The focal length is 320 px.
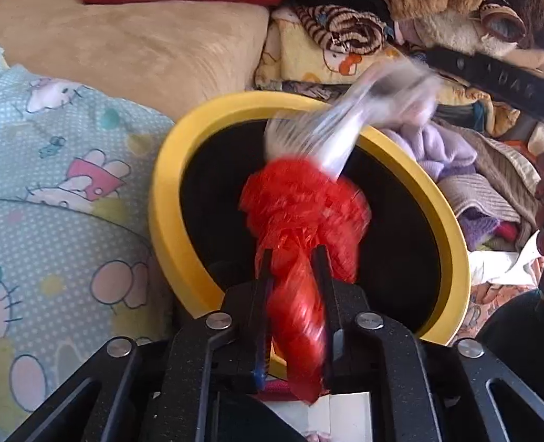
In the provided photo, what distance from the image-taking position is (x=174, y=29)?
0.465 meters

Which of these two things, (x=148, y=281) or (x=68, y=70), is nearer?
(x=148, y=281)

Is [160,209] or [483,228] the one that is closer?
[160,209]

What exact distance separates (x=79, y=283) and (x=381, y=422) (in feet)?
0.669

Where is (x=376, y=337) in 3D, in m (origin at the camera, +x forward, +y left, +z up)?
(0.074, -0.025, -0.030)

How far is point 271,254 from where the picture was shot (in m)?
0.118

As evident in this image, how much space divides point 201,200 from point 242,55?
44.6 centimetres

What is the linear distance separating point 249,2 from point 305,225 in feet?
2.445

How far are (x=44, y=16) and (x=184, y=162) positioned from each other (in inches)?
23.96

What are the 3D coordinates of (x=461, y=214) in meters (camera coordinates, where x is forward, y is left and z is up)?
(0.469, -0.311, 0.003)

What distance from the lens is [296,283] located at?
10.0cm

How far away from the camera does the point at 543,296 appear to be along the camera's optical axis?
0.145m

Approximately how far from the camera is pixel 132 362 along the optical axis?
0.068 metres

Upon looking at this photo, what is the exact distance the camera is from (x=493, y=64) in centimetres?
12.6

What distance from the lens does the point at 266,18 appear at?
0.712m

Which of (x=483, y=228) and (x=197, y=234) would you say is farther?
(x=483, y=228)

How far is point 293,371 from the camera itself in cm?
9.1
